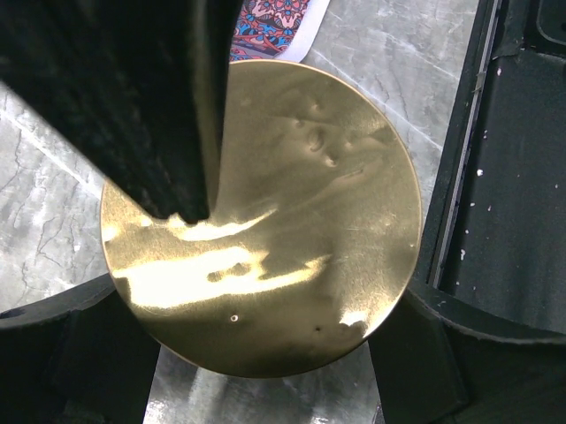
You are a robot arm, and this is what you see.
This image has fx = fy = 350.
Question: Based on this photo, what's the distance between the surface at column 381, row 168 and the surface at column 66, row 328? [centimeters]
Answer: Around 8.2 centimeters

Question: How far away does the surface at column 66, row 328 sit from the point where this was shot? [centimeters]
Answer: Around 7.3 centimeters

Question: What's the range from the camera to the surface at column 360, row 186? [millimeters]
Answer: Around 89 millimeters

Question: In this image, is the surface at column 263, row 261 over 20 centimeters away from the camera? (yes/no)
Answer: No

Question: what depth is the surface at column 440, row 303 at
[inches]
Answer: Around 3.4 inches

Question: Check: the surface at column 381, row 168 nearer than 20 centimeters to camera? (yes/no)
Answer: Yes

